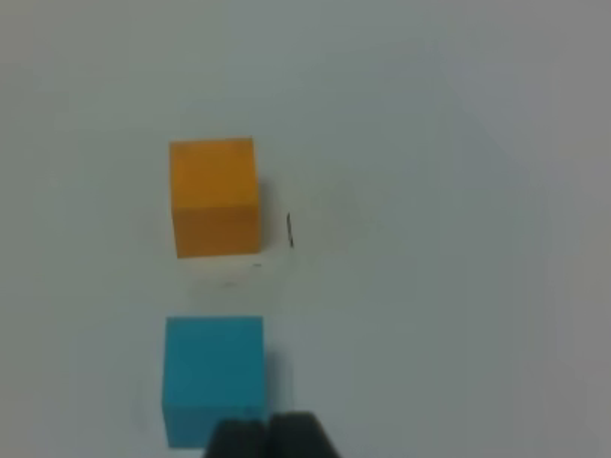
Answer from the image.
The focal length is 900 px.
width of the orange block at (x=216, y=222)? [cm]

3.9 cm.

